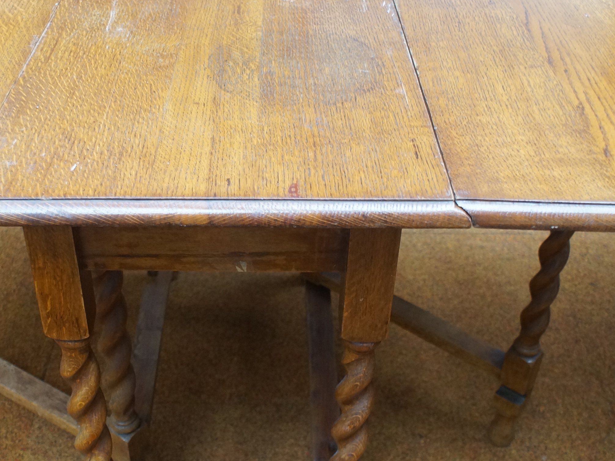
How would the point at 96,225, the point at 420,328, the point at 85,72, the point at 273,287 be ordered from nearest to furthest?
the point at 96,225 < the point at 85,72 < the point at 420,328 < the point at 273,287

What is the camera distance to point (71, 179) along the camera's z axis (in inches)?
30.7

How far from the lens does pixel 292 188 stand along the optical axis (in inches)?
30.6

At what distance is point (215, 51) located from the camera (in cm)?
105

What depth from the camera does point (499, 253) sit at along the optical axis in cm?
221

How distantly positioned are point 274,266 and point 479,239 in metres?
1.44

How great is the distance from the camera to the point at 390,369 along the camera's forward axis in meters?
1.81

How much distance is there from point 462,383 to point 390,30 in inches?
37.8

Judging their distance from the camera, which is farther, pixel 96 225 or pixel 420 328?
pixel 420 328

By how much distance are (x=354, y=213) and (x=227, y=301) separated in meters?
1.26

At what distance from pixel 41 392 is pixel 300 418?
57 centimetres

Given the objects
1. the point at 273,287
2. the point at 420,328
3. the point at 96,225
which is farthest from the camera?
the point at 273,287

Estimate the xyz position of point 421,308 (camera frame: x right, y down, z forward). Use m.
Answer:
(0.26, 0.18, 1.76)

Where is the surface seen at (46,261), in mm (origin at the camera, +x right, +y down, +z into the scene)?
(-320, 38, 892)

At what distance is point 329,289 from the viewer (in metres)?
1.77

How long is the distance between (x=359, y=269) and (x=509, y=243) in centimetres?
142

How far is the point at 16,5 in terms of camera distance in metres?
1.16

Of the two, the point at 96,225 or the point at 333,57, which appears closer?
the point at 96,225

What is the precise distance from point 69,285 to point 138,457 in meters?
0.61

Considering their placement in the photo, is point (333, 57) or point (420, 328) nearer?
point (333, 57)

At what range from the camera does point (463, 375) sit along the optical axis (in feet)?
5.94

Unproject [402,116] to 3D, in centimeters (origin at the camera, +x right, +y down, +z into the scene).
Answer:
(11, -13, 92)

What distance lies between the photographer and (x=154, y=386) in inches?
61.1
